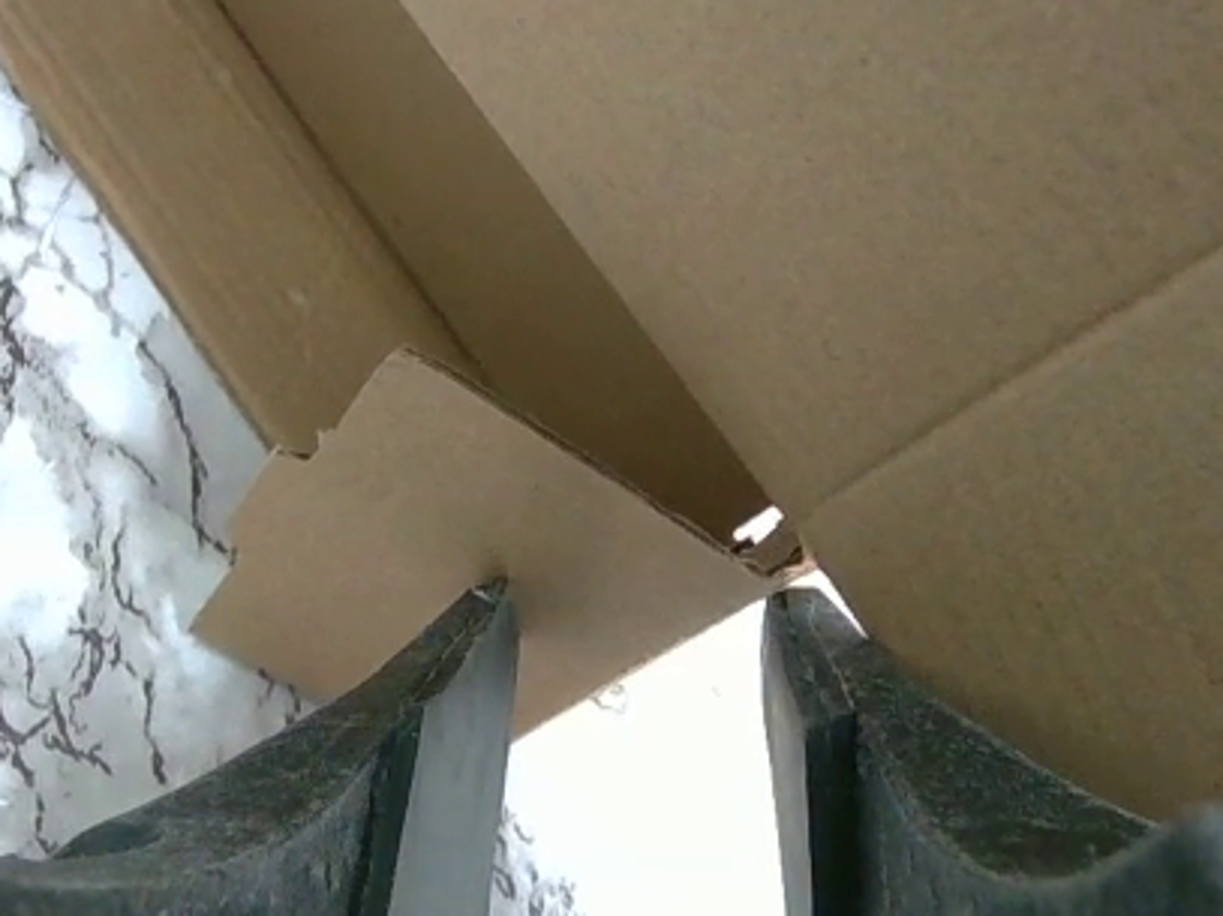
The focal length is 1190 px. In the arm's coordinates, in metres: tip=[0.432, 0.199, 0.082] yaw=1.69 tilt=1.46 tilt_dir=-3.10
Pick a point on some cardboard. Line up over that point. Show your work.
Cardboard: pixel (1050, 154)
Spot straight below the gripper: (636, 607)
Offset right in the picture ≈ -0.019 m (measured parallel to the ground, though from here the point appears right of the landing spot)
Offset up in the picture ≈ -0.003 m
Picture right, in the arm's axes = (cos(yaw), sin(yaw)) = (cos(1.69), sin(1.69)) = (-0.119, 0.993)
Picture up, in the arm's axes = (-sin(yaw), cos(yaw)) = (-0.993, -0.119)
Move = offset right · picture right + offset up · picture up = -0.019 · (-0.119, 0.993) + (-0.003) · (-0.993, -0.119) = (0.005, -0.019) m
Target = tip + move = (0.432, 0.199) + (0.005, -0.019) = (0.437, 0.180) m
Length of the move = √(0.005² + (-0.019)²) = 0.01965 m
Already lined up (within 0.02 m)? 0.01965 < 0.02, so yes
